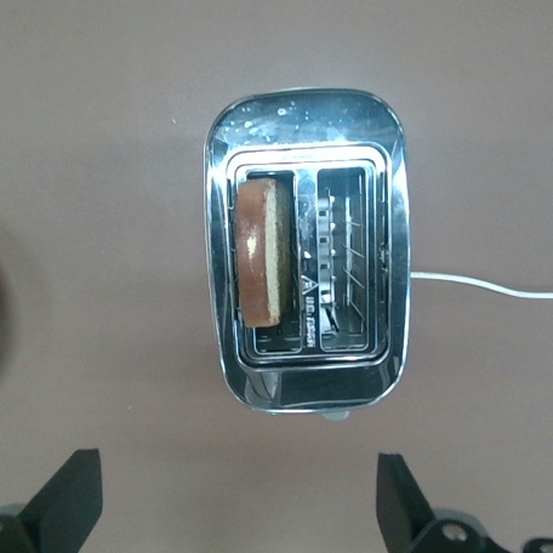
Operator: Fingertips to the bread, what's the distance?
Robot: 16.6 cm
